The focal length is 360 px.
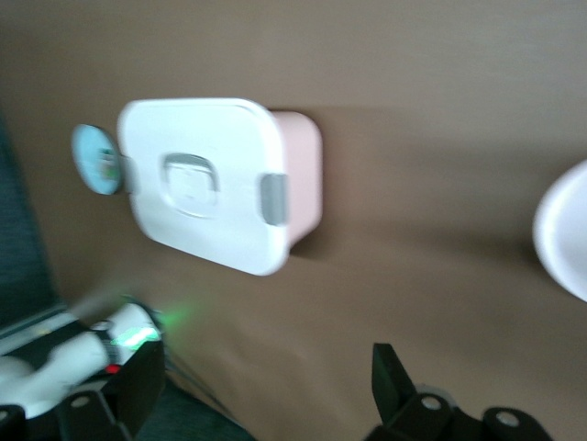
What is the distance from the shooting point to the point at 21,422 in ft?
0.338

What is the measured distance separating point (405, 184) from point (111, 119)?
2.454ft

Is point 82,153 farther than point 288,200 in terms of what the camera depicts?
Yes

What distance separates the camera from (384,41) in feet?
1.492

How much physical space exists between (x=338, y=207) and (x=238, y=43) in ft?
1.044

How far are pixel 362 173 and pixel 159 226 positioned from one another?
0.356 metres

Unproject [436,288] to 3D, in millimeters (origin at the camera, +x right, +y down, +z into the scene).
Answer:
(204, 97, 514)

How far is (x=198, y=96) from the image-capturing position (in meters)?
0.677

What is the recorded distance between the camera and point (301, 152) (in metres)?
0.492

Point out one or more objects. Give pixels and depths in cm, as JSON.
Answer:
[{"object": "box", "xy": [206, 184], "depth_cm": 50.6}, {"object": "blue plate", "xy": [94, 158], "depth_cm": 94.8}]

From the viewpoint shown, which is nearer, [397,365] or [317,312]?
[397,365]

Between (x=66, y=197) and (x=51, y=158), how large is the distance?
0.435 ft

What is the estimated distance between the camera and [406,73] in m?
0.451

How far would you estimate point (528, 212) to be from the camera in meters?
0.419

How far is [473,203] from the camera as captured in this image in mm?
452

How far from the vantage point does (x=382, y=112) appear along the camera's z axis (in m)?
0.484

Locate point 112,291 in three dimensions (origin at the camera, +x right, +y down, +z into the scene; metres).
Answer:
(-0.611, 0.231, 1.174)
